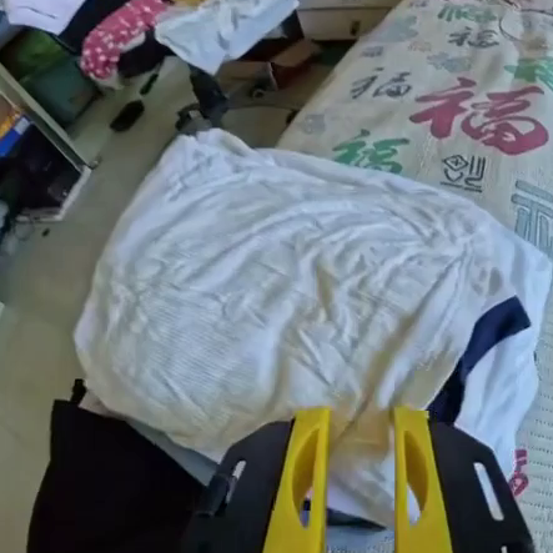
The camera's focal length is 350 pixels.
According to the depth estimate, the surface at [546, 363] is 25.7 cm from the camera.
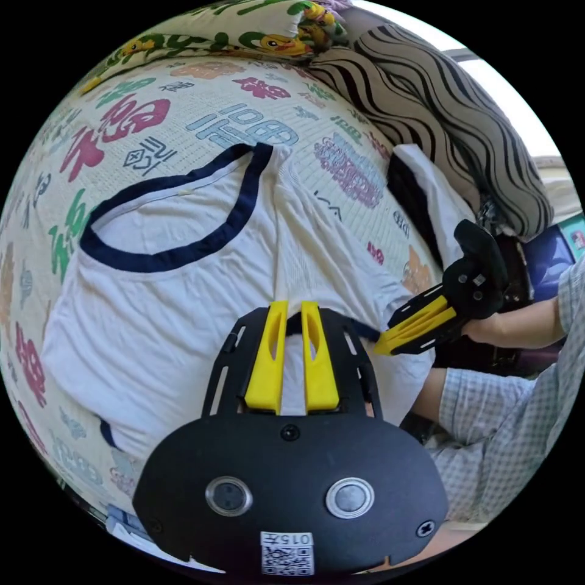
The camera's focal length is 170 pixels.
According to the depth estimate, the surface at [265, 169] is 15.4 cm from the camera.
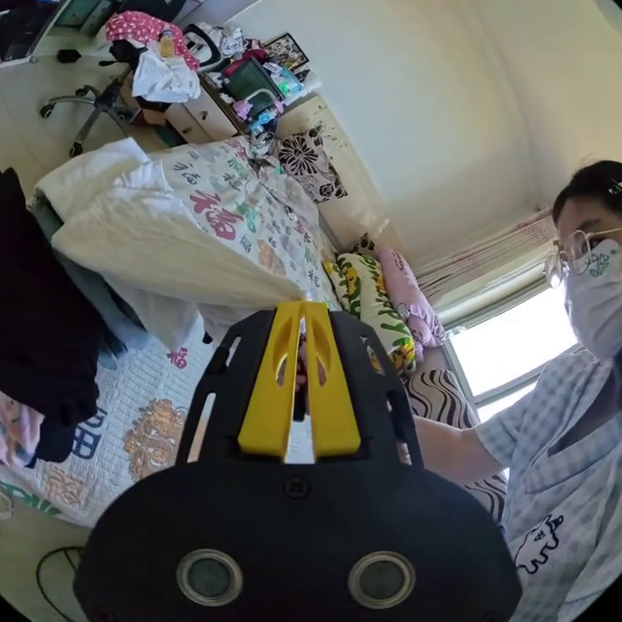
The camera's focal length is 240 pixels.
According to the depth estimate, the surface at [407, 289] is 153.5 cm from the camera.
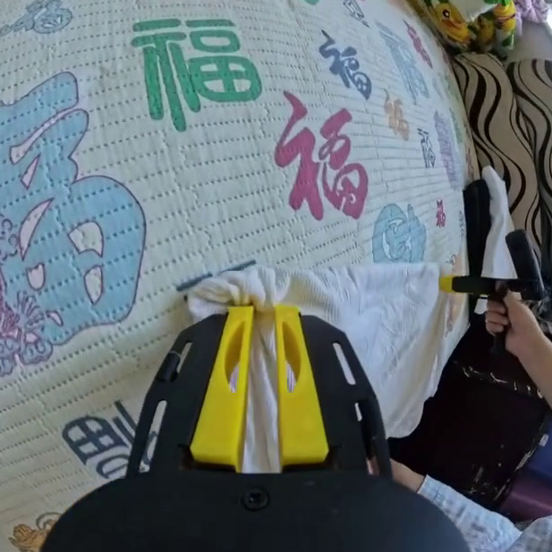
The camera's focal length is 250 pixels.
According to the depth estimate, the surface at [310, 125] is 18.5 cm from the camera.
